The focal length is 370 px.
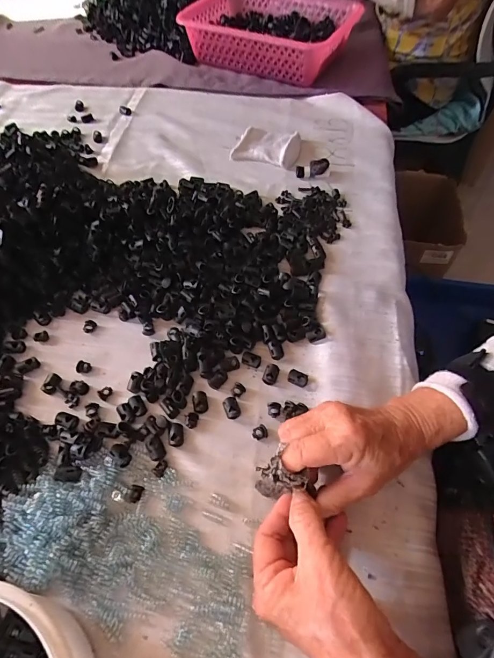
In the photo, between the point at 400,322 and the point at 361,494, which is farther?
the point at 400,322

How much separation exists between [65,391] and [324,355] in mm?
260

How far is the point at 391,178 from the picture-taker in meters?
0.481

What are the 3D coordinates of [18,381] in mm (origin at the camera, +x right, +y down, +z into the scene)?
(-228, 52, 366)

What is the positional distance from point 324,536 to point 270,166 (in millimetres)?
465

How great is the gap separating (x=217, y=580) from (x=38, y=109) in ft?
2.492

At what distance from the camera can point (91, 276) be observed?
1.396 ft

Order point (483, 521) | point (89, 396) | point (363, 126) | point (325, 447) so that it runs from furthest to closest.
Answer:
1. point (363, 126)
2. point (89, 396)
3. point (483, 521)
4. point (325, 447)

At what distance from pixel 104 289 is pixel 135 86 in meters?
0.445

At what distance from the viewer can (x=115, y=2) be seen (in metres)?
0.746

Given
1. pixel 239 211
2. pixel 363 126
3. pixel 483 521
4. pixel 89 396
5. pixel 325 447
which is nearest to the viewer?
pixel 325 447

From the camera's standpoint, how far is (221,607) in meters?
0.267

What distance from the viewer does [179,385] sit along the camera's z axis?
0.358 m

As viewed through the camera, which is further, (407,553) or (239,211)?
(239,211)

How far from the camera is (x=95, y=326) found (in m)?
0.403

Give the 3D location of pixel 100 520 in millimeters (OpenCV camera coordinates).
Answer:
(-117, 153, 292)

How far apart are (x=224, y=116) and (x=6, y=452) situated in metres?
0.551

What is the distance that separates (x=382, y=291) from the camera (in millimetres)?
403

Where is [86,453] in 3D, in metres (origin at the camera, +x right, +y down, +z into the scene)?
(-0.140, 0.109, 0.321)

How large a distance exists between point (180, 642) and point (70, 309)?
327mm

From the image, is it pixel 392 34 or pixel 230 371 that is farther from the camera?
pixel 392 34

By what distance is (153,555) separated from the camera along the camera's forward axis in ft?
0.933

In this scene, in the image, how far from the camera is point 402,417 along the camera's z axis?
0.967 feet
